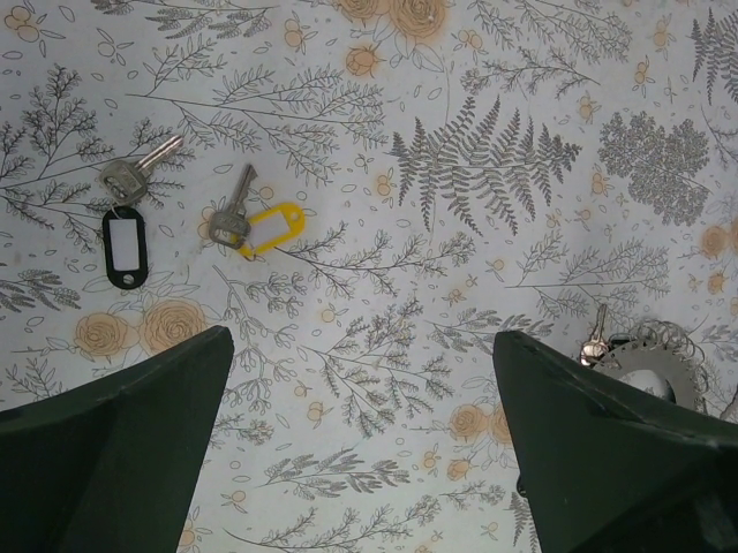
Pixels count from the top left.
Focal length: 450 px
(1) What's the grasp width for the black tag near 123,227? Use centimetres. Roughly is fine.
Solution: 2 cm.
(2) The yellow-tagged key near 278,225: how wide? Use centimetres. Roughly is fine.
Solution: 2 cm.
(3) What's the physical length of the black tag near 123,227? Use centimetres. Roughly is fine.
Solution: 5 cm.
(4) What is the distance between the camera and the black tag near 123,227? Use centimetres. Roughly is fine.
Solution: 26 cm.
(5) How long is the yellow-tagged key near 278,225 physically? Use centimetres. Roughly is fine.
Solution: 4 cm.
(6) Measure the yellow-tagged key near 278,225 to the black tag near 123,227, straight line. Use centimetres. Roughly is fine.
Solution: 9 cm.
